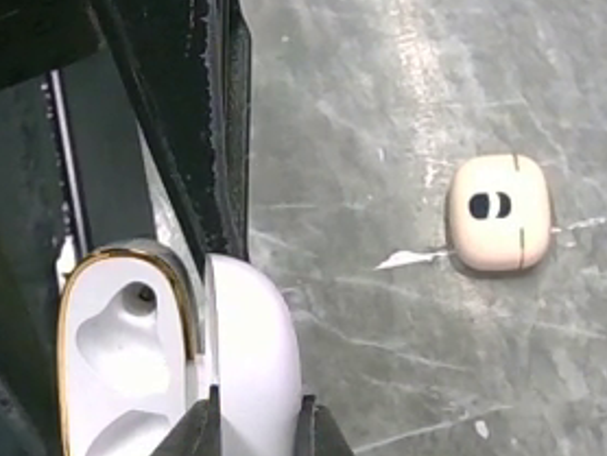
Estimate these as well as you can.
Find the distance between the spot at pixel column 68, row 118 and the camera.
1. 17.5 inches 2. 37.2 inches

1. 17.5 inches

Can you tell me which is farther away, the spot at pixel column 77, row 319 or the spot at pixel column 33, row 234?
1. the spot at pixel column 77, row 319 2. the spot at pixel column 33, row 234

2. the spot at pixel column 33, row 234

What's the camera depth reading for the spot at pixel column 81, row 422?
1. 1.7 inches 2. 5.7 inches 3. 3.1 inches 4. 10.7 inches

2. 5.7 inches

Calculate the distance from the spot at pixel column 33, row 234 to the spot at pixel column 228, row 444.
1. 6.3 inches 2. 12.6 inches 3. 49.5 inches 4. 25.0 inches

2. 12.6 inches

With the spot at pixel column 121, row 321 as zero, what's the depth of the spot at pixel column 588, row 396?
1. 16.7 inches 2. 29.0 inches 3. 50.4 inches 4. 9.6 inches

4. 9.6 inches

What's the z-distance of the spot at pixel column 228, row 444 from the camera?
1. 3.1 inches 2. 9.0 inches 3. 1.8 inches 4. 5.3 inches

4. 5.3 inches

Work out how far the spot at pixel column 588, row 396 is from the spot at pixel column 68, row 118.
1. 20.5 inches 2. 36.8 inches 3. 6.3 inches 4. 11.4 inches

4. 11.4 inches

